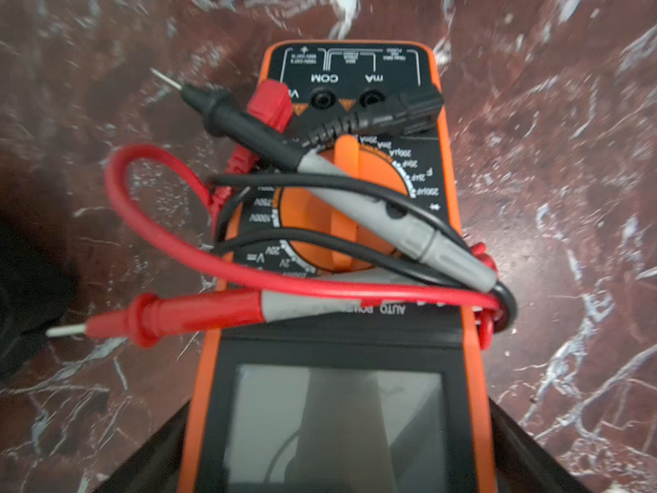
<question>quick check: pixel <386, 54> or pixel <536, 199> closer to cam?</question>
<answer>pixel <386, 54></answer>
<question>Compute the depth of pixel <642, 108> in camera coordinates.</question>
<answer>17.4 centimetres</answer>
<question>Please tell me the depth of pixel <65, 438> as seen from the camera.</question>
<answer>18.9 centimetres</answer>
